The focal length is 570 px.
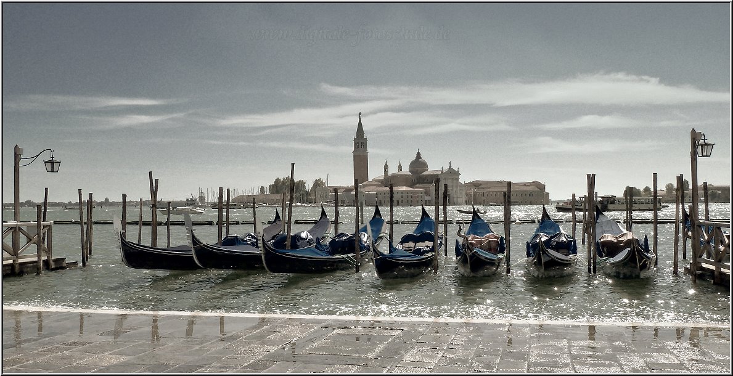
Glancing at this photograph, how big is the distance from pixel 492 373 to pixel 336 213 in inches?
564

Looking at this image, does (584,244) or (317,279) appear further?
(584,244)

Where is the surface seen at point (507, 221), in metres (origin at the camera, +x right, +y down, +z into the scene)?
(2.93, 0.70, 11.87)

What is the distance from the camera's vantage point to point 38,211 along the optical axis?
36.1ft

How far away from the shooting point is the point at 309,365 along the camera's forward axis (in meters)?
3.62

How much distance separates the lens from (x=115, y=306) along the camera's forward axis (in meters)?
8.52

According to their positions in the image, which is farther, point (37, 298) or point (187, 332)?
point (37, 298)

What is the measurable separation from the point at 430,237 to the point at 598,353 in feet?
37.8

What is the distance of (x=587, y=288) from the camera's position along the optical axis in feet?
33.1

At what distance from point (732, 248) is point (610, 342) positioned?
1.35 meters

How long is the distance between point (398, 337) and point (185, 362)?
1605 mm

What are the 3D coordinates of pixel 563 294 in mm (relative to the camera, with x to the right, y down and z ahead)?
(3289, 1789, 9523)

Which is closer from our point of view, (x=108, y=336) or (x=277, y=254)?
(x=108, y=336)

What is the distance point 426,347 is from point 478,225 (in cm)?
1086

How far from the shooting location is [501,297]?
9.26 meters

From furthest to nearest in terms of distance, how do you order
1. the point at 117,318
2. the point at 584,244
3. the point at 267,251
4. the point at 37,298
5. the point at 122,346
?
the point at 584,244 > the point at 267,251 > the point at 37,298 > the point at 117,318 > the point at 122,346

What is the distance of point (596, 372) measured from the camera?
3500mm

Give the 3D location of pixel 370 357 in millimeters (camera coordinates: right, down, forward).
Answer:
(29, 1141, 3838)

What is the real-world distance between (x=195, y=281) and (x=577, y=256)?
8.08 m

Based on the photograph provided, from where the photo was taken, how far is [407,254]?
38.0 ft

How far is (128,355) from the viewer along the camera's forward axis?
12.6ft

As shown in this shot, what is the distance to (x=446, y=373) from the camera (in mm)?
3447

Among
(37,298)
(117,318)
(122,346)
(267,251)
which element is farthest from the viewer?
(267,251)
